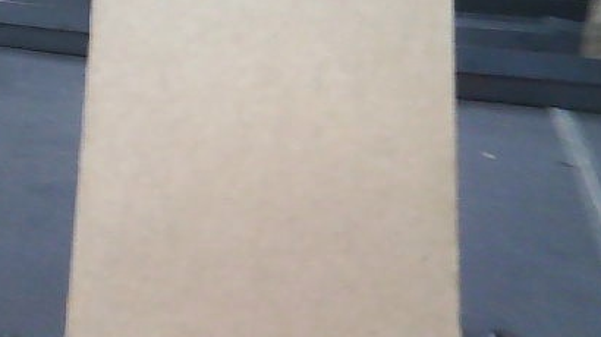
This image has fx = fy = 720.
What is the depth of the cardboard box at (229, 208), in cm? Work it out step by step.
True size: about 4.5 cm
Edges: (76, 208), (456, 208)
Size in the image = 456 - 76 = 380 px
Distance from the camera = focal length * true size / size in the image = 720 * 4.5 / 380 = 8.5 cm
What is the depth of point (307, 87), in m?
0.086
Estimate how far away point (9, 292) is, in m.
0.623
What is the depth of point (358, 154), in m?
0.085
